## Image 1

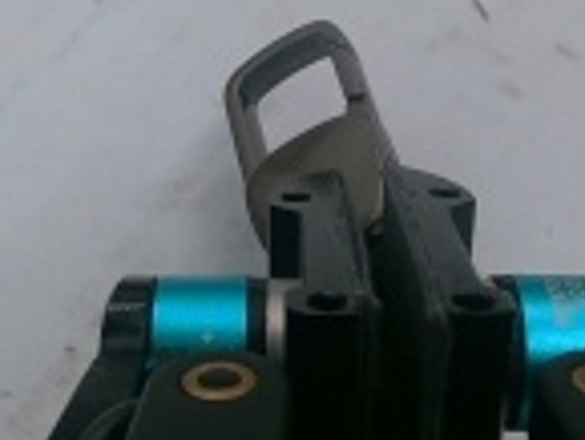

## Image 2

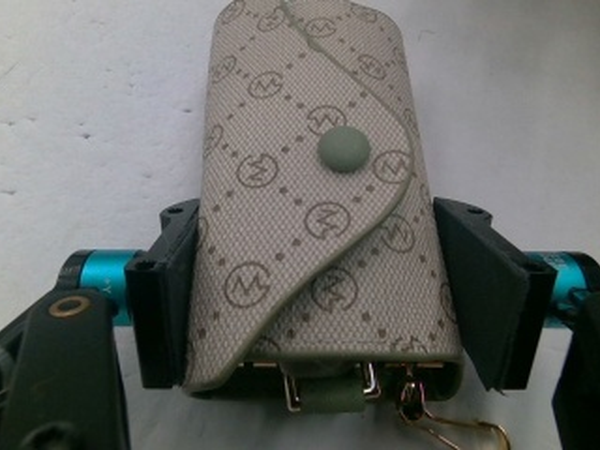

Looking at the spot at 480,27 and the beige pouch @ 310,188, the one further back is the spot at 480,27.
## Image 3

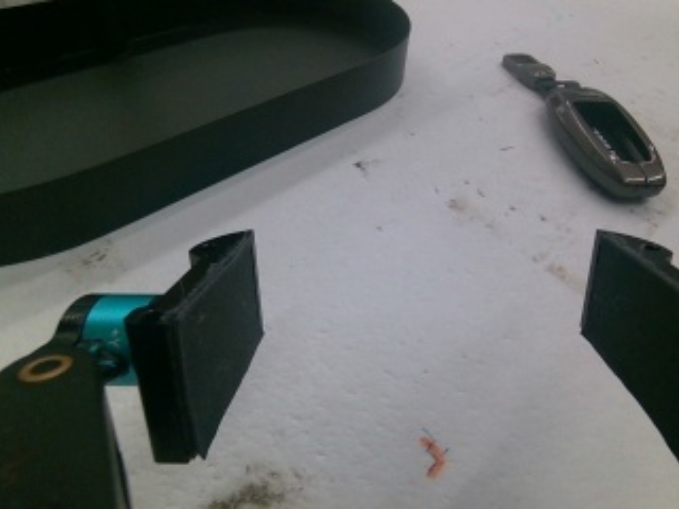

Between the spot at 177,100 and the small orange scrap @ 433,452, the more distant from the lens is the spot at 177,100.
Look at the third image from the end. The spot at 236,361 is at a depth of 3.1 inches.
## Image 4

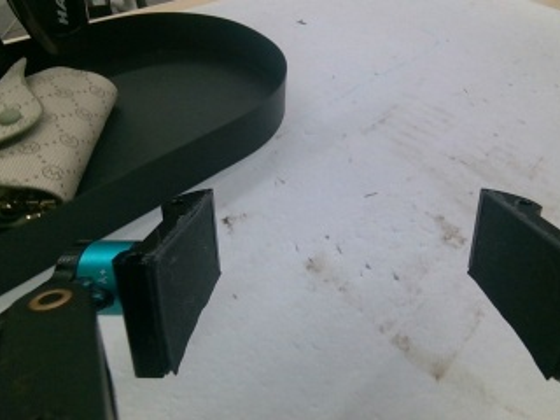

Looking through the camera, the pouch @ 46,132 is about 8.0 inches away.
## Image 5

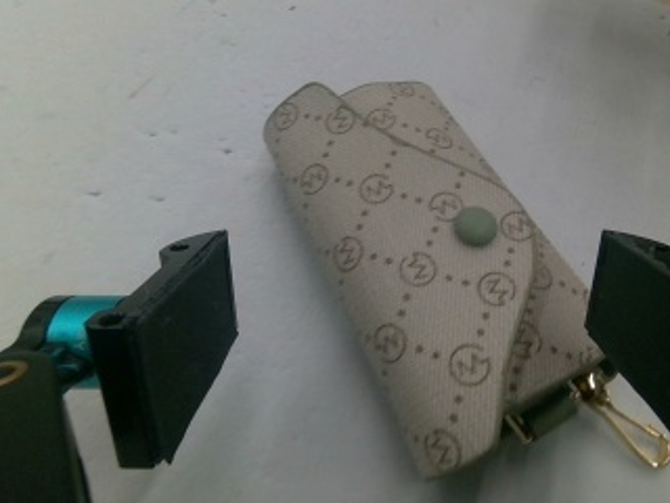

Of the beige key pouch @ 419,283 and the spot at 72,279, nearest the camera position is the beige key pouch @ 419,283.
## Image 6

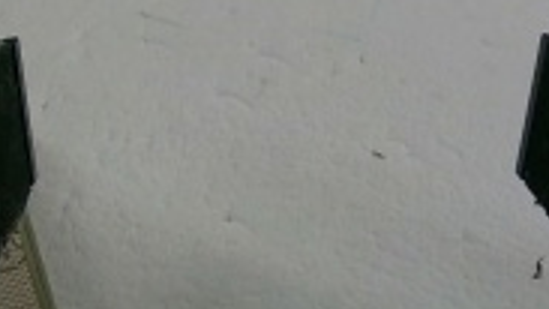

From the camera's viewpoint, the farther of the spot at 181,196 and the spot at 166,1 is the spot at 166,1.
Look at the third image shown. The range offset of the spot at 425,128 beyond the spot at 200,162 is 2.0 inches.
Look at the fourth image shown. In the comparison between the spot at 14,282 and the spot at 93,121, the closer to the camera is the spot at 14,282.
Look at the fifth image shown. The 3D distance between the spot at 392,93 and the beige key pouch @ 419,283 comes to 2.6 inches.
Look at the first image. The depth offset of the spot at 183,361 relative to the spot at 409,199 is -0.9 inches.
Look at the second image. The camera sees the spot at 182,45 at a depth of 5.9 inches.
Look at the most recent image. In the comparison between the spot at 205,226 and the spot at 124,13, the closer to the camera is the spot at 205,226.
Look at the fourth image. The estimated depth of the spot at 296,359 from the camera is 6.0 inches.
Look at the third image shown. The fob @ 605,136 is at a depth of 8.9 inches.
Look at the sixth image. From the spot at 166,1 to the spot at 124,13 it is 0.5 inches.
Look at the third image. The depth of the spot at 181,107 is 10.1 inches.
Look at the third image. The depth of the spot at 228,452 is 5.2 inches.
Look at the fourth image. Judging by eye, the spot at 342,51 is 13.0 inches from the camera.
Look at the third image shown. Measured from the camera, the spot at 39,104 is 9.9 inches away.
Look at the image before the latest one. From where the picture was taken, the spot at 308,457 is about 4.3 inches away.
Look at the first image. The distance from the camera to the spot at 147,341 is 3.4 inches.
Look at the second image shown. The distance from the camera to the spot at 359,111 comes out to 3.6 inches.
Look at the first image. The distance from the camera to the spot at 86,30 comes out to 6.4 inches.
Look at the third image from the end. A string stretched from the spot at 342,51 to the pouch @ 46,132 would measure 9.3 inches.
